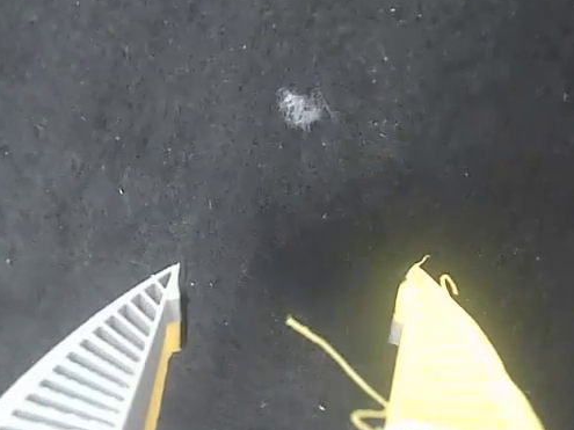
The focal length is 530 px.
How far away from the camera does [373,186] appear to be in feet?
0.519

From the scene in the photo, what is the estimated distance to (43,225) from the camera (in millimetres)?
156

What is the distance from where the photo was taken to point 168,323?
0.368 ft

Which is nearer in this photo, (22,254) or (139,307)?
(139,307)

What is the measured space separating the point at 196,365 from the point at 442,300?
0.083 meters

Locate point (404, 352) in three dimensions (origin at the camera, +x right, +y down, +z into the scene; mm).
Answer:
(22, 26, 101)

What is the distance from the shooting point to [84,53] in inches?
5.93

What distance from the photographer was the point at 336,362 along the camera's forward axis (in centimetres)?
16.5

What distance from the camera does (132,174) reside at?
0.509ft

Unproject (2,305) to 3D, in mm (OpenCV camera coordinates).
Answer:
(-88, 28, 158)

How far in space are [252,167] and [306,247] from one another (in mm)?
29

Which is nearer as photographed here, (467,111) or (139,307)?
(139,307)

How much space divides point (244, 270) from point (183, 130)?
46mm

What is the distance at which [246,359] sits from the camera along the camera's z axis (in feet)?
0.536

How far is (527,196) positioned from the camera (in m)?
0.161

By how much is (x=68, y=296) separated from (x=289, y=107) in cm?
8.9

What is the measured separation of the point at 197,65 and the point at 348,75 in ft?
0.145

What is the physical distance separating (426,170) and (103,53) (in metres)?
0.101

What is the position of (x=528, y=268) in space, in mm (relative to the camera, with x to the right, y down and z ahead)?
(71, 16, 163)

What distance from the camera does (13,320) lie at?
159 millimetres

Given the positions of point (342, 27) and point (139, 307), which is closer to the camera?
point (139, 307)
